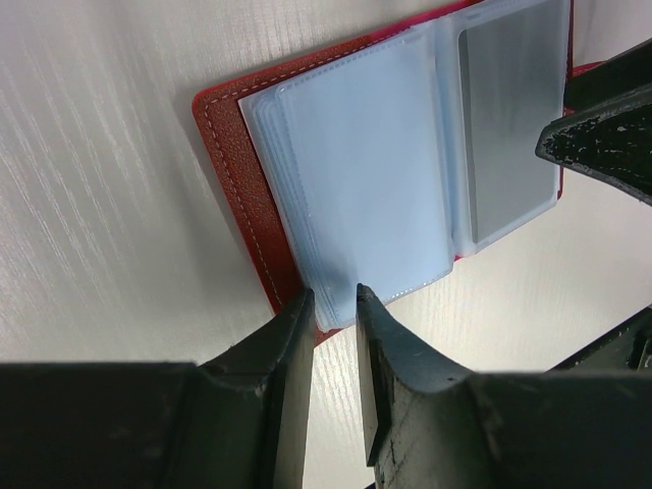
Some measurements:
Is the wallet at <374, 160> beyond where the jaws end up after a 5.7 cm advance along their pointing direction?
nope
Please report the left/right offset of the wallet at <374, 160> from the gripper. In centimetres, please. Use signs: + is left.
-1.4
